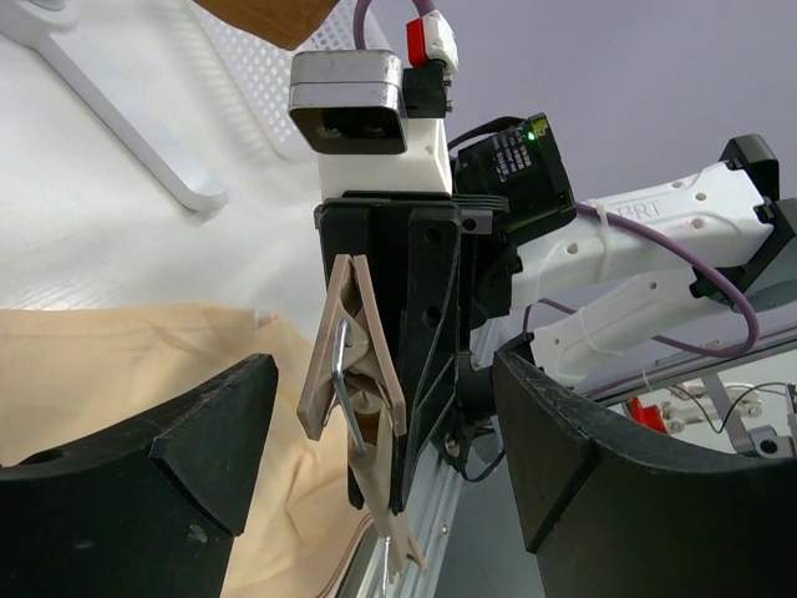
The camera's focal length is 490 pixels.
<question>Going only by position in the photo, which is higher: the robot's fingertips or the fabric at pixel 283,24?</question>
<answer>the fabric at pixel 283,24</answer>
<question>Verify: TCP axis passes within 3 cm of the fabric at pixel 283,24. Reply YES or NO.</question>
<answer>NO</answer>
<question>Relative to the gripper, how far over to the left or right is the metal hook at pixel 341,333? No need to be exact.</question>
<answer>left 1 cm</answer>
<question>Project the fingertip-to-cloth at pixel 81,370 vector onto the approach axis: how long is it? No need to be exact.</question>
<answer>about 7 cm</answer>
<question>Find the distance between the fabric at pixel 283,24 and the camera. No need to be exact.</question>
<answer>about 26 cm</answer>
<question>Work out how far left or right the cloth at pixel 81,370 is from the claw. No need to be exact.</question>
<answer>left 18 cm</answer>
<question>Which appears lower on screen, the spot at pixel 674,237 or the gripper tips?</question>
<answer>the gripper tips</answer>
